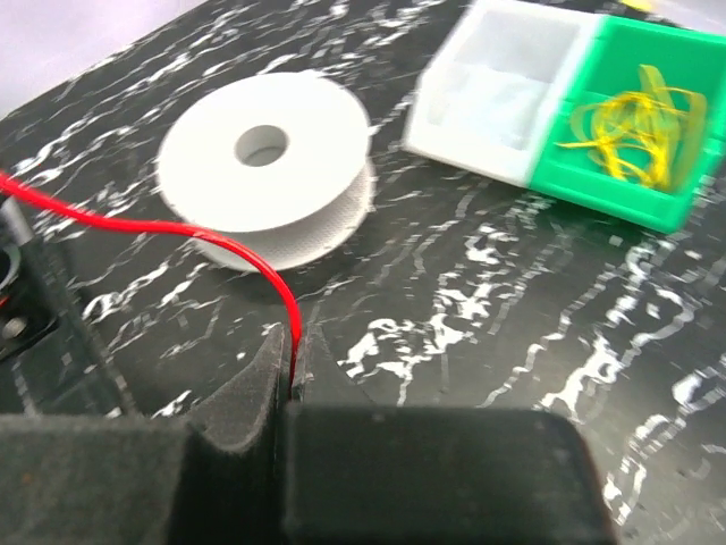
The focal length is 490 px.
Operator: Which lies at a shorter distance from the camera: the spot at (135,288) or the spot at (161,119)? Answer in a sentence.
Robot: It's the spot at (135,288).
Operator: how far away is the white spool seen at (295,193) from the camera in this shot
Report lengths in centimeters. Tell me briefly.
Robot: 41.7 cm or so.
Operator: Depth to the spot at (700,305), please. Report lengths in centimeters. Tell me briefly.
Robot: Depth: 40.8 cm.
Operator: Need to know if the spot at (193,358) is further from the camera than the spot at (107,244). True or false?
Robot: false
